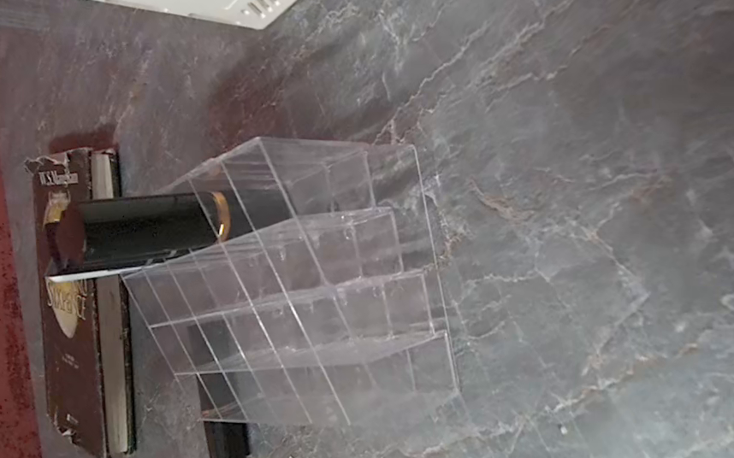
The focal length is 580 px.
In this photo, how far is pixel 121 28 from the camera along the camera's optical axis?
43.2 centimetres

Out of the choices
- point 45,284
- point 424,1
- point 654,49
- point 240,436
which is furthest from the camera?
point 45,284

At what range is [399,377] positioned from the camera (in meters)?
0.25

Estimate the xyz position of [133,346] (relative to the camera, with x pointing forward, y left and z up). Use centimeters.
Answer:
(46.1, 17.1, -8.1)

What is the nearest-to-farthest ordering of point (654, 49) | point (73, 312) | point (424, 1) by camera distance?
point (654, 49) < point (424, 1) < point (73, 312)

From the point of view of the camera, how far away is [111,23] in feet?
1.46

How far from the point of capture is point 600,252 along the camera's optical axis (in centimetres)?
17.8

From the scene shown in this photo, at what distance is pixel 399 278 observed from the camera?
244 millimetres

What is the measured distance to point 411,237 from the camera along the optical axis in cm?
23.9

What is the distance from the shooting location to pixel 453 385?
0.23 m

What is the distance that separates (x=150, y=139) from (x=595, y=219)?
32.5 centimetres

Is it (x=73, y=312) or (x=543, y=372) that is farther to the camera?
(x=73, y=312)

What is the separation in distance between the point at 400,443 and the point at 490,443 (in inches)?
1.96

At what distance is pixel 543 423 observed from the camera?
20.0cm

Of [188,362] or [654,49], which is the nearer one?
[654,49]

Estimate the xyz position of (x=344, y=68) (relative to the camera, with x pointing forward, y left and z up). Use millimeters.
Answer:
(261, 9, 68)

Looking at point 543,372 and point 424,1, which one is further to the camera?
point 424,1

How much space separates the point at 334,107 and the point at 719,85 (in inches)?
6.50

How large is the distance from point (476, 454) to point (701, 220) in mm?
121

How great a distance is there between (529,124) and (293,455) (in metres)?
0.21

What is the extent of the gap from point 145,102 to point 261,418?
216 mm

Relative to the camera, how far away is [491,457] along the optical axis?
0.22 meters

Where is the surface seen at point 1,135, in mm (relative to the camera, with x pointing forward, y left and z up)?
(680, 394, 97)
